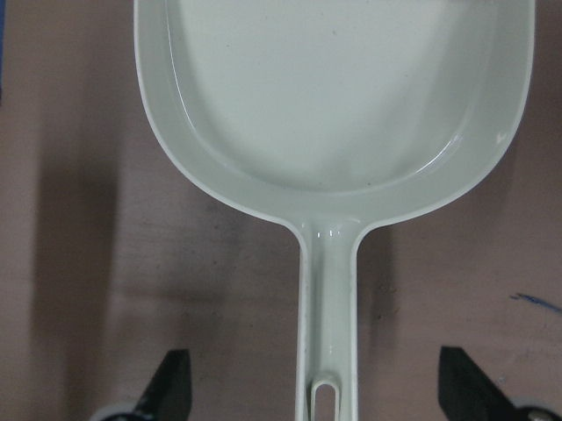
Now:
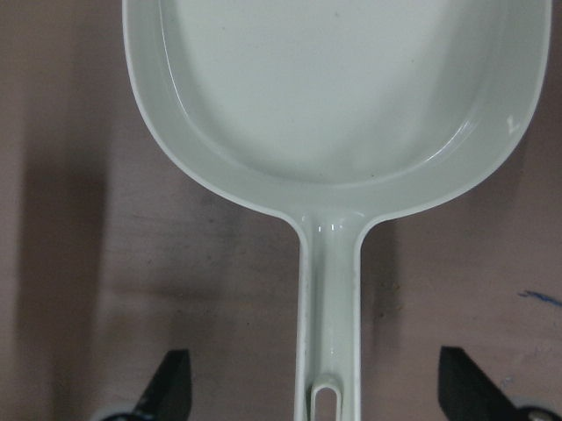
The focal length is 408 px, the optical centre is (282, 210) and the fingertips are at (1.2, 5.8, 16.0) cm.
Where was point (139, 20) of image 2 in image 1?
[149, 40]
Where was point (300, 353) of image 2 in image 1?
[301, 352]
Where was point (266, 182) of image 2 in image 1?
[268, 191]
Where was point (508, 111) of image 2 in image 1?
[495, 124]
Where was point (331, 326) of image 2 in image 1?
[330, 326]
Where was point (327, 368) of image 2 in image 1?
[327, 366]
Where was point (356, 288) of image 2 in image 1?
[353, 290]
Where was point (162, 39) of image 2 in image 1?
[169, 56]
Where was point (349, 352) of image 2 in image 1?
[346, 350]
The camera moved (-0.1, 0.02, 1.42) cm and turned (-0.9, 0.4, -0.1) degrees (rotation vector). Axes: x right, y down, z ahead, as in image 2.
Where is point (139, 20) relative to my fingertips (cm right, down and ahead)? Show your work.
Same point in image 1: (149, 40)
Lens distortion: small
With the camera's turn undone = (149, 40) rotated by (0.9, -0.4, 0.1) degrees = (145, 32)
Shift in y = 32 - 20 = 12 px
Pixels from centre = 32 - 210 = -178 px
Depth = (focal length * move down - pixels from centre * move ahead) / shift = (408 * 0.02 - (-178) * 1.42) / 12 = (8.16 - (-252.76)) / 12 = 260.92 / 12 = 21.7 cm
Right of the camera = (x - centre x) * depth / focal length = (139 - 282) * 21.7 / 408 = -7.6 cm
Down from the camera = (y - centre y) * depth / focal length = (20 - 210) * 21.7 / 408 = -10.1 cm
Offset = (right, down, depth) - fingertips = (-7.6, -10.1, 21.7) - (1.2, 5.8, 16.0) = (-8.8, -15.9, 5.7) cm
Would the fingertips close on that exact spot? no
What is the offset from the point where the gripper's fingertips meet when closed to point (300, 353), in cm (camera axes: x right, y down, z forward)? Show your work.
Same point in image 1: (301, 352)
Lens distortion: small
With the camera's turn undone = (301, 352) rotated by (0.9, -0.4, 0.1) degrees = (298, 345)
Shift in y = 345 - 353 = -8 px, too small to triangulate
Estimated depth ~ 19.3 cm
Right of the camera = (x - centre x) * depth / focal length = (300 - 282) * 19.3 / 408 = 0.9 cm
Down from the camera = (y - centre y) * depth / focal length = (353 - 210) * 19.3 / 408 = 6.8 cm
Offset = (right, down, depth) - fingertips = (0.9, 6.8, 19.3) - (1.2, 5.8, 16.0) = (-0.3, 1.0, 3.3) cm
Would the fingertips close on that exact spot? no
